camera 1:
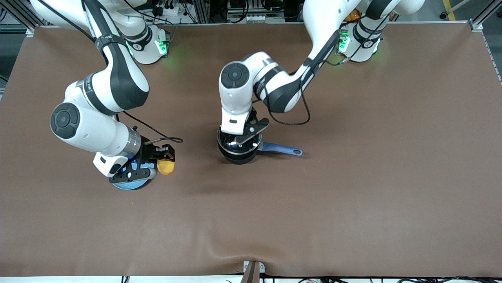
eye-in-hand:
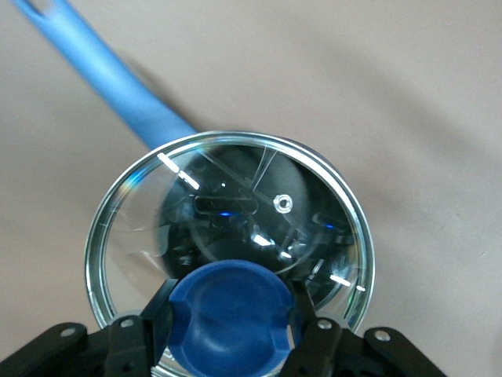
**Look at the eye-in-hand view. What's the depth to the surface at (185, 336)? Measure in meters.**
0.133 metres

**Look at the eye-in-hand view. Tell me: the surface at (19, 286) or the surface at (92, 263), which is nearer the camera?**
The surface at (92, 263)

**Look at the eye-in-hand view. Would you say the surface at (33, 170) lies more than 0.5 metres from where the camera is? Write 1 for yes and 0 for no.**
0

